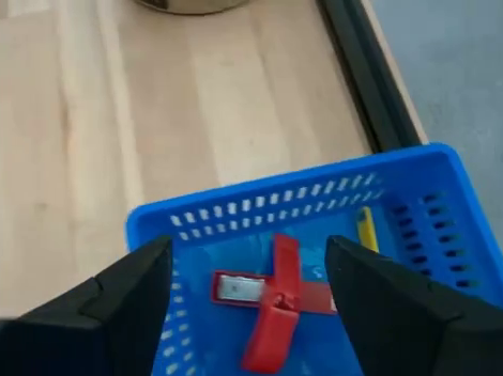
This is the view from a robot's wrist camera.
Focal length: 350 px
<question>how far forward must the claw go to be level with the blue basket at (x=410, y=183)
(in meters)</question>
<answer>0.071 m.</answer>
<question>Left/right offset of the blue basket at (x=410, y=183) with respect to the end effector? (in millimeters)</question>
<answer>86 mm to the right.</answer>
